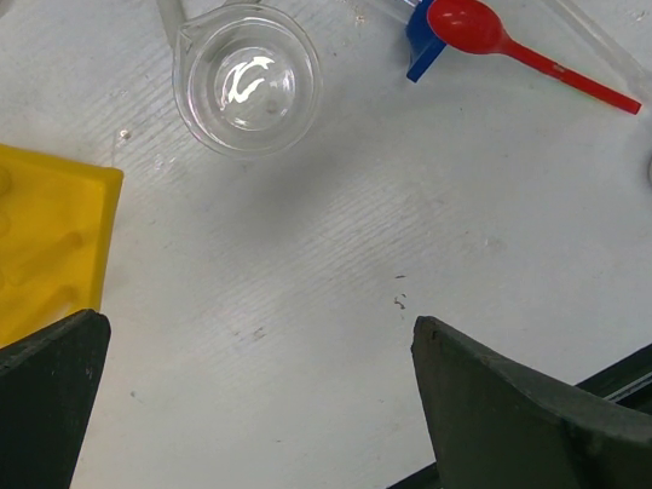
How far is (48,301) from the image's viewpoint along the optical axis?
26.8 centimetres

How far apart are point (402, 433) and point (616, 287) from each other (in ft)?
0.500

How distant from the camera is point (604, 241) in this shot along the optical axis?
0.308m

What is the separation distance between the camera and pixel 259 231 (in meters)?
0.287

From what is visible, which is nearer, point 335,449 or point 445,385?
point 445,385

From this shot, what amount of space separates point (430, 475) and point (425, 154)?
206mm

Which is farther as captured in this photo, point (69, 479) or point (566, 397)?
point (69, 479)

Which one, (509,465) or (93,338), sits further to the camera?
(93,338)

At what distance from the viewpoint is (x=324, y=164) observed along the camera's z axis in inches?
11.05

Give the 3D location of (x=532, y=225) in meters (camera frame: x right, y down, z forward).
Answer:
(0.113, -0.010, 0.302)

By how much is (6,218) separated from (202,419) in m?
0.162

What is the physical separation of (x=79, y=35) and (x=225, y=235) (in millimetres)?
124

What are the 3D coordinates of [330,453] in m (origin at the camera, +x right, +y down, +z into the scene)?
(0.002, 0.133, 0.329)

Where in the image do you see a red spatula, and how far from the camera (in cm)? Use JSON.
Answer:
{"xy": [490, 36], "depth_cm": 21.9}

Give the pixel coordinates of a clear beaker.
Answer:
(247, 76)

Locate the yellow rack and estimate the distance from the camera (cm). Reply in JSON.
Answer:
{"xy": [27, 235], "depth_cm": 26.0}

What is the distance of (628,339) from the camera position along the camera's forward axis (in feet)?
1.074

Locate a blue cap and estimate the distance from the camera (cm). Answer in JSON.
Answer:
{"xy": [426, 46], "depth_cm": 23.2}

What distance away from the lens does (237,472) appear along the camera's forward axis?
0.327 m

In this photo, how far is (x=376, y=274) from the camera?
30.0 centimetres

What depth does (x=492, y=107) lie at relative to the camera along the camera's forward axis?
28.2cm
